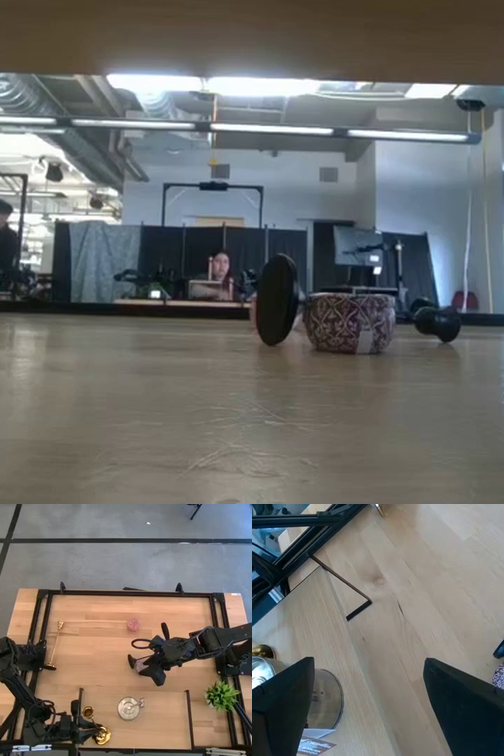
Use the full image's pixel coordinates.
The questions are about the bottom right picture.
Operator: How much more distant than point column 274, row 680 is point column 392, row 610 in mm? Just the number.
Robot: 345
Operator: How much more distant than point column 393, row 735 is point column 445, row 532 in mm? Just the number.
Robot: 199
Operator: How much more distant than point column 343, row 705 is point column 465, row 558 in mm? Just the number.
Robot: 142
Operator: How far back from the lens is point column 476, row 554 in mm? Just the number.
Robot: 376
Operator: What is the Euclidean distance between point column 393, row 735 and point column 274, row 680 in mm? Just the number.
Robot: 169
